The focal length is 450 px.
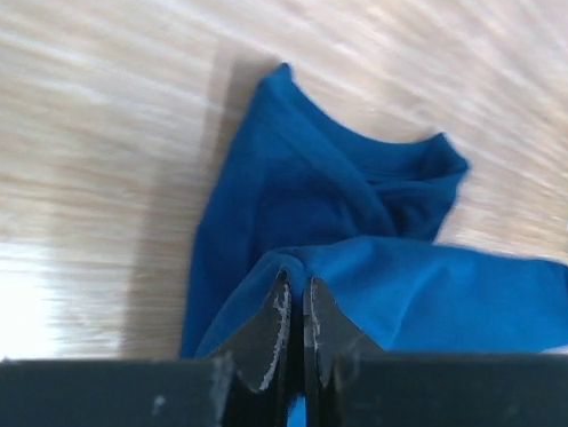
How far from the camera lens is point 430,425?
0.099 ft

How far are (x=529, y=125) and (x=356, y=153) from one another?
0.676ft

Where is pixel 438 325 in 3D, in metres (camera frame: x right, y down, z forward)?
(0.068, 0.050, 0.194)

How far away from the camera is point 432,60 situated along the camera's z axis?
28.1 centimetres

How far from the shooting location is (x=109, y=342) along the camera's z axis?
0.202 m

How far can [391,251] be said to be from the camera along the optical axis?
18.7 centimetres

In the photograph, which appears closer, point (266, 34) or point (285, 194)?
point (266, 34)

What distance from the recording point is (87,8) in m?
0.169

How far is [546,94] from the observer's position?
374mm

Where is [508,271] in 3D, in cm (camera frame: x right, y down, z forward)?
(10.7, 2.8, 20.8)

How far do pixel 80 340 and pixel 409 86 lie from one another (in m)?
0.226

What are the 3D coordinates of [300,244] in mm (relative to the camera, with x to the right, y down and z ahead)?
(9, 16, 236)

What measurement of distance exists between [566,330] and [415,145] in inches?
5.37

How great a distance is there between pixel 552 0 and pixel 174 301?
1.190ft

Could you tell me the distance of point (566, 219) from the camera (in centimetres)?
45.8

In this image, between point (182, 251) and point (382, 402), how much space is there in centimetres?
19.0

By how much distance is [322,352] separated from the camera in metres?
0.081

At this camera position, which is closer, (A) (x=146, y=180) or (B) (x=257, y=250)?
(A) (x=146, y=180)

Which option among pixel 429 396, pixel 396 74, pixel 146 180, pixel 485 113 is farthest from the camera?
pixel 485 113

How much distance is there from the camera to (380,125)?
10.55 inches

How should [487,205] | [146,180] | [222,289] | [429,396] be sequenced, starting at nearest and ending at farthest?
[429,396]
[146,180]
[222,289]
[487,205]

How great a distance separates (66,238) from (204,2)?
0.112 metres

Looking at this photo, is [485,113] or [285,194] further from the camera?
[485,113]
